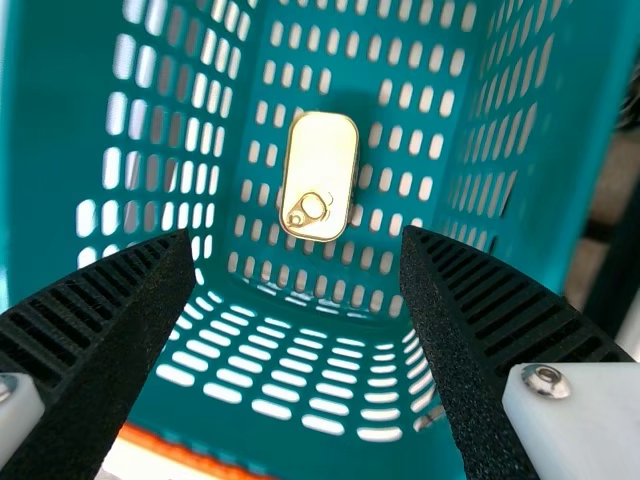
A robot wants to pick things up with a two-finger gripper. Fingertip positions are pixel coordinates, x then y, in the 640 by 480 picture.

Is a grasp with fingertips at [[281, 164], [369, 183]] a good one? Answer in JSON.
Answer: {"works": true}

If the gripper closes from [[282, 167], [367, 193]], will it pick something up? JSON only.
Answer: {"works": true}

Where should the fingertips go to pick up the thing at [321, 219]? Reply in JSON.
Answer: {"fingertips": [[280, 173], [369, 183]]}

